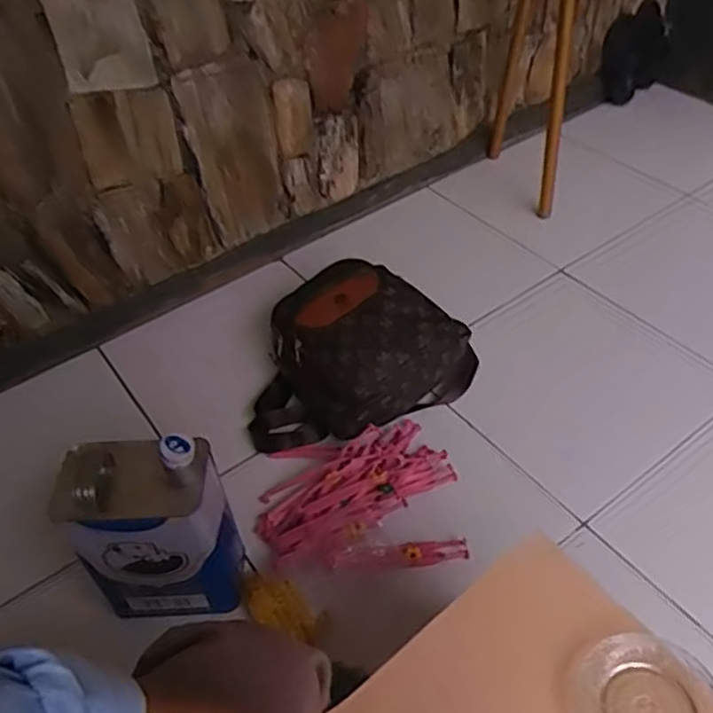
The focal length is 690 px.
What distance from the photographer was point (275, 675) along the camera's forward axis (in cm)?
46.2

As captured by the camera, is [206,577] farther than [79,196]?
No

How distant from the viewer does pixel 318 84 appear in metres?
1.218

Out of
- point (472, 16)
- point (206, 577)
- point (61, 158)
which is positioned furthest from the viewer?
point (472, 16)

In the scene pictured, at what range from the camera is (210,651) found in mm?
462

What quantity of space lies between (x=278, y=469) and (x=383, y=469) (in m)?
0.162

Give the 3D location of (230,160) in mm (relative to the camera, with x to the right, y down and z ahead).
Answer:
(-218, -337, 1194)

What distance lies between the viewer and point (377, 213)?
1411mm

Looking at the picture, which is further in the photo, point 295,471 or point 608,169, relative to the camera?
point 608,169

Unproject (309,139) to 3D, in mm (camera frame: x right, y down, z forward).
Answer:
(-87, -398, 1270)

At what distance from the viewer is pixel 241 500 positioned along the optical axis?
0.997 m

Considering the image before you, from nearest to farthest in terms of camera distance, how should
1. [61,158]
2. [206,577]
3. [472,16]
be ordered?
[206,577] → [61,158] → [472,16]

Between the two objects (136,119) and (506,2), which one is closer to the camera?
(136,119)

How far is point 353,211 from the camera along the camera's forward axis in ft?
4.566

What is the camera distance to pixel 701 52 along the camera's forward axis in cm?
162.4

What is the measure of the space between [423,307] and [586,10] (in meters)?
0.933

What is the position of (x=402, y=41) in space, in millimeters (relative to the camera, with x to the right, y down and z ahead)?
(83, -575, 1264)

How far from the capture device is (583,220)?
138.1 cm

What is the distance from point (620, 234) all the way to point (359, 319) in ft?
2.153

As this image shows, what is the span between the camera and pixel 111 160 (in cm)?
106.9

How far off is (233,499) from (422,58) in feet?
2.912

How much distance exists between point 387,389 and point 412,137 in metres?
0.642

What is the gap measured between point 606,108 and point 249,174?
0.939 metres
